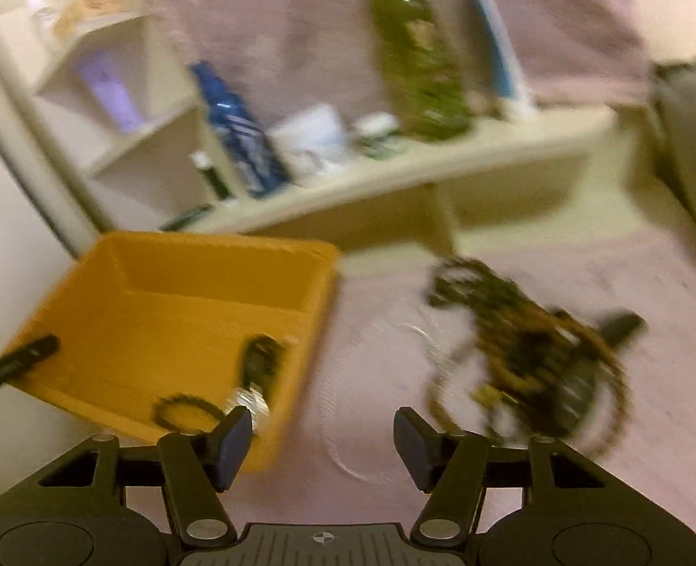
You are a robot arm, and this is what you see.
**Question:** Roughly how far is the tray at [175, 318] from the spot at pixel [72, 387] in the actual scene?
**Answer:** 12.9 centimetres

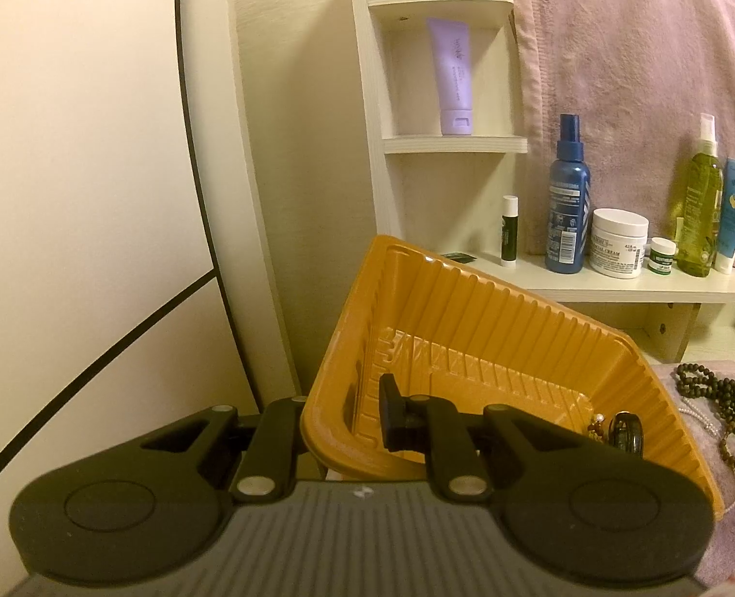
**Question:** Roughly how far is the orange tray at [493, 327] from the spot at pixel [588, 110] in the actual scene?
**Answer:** 24.8 centimetres

